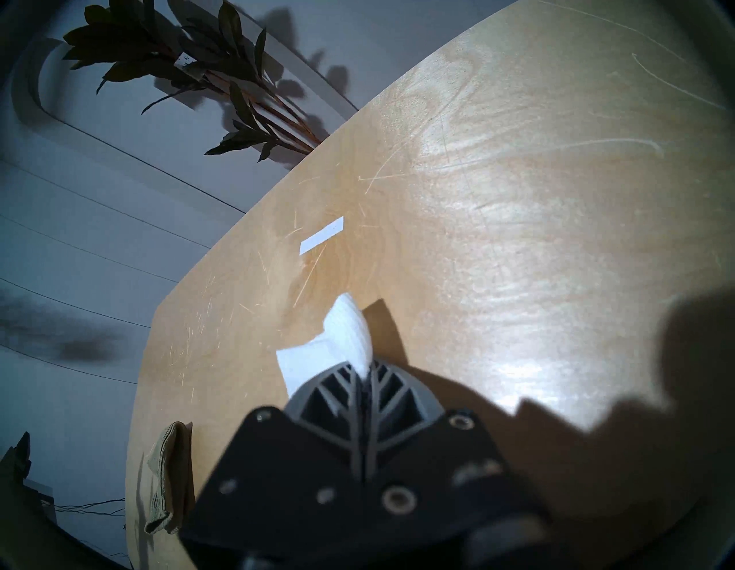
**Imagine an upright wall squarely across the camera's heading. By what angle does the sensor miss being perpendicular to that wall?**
48 deg

